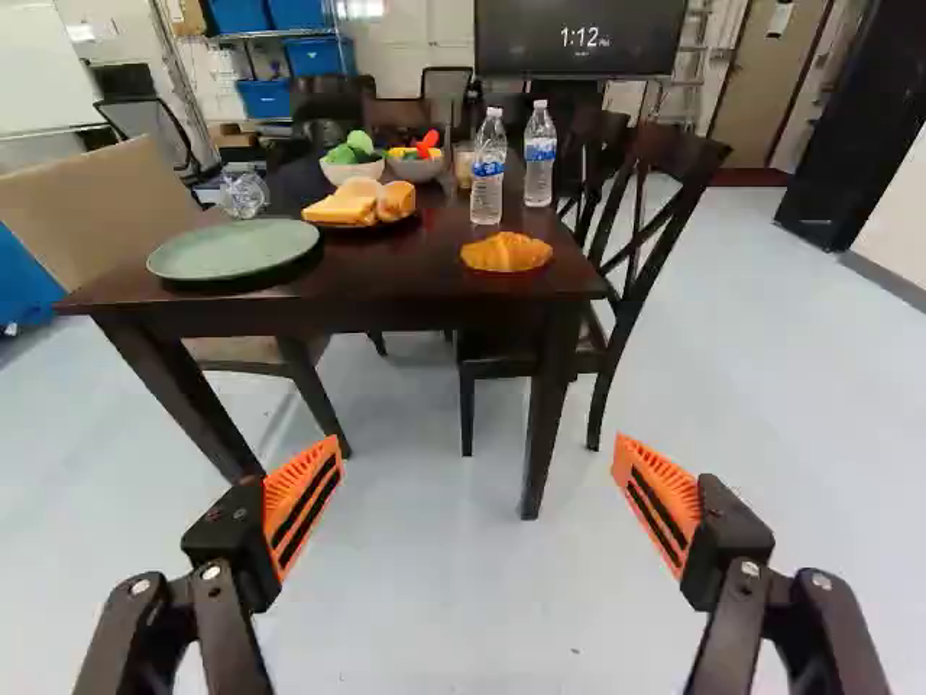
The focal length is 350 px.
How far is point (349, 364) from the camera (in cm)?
142.2
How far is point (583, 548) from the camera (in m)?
0.904
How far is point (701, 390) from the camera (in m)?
1.318
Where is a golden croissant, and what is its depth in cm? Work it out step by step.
Pixel: (508, 252)
Endpoints: (460, 252), (553, 252)
Size in the image = 553 − 460 = 93 px
Real size ≈ 14.5 cm
Depth = focal length × real size / size in the image = 350 × 14.5 / 93 = 54.6 cm
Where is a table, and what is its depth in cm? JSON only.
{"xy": [389, 296], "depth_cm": 48.9}
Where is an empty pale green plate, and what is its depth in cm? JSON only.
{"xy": [235, 249], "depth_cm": 59.0}
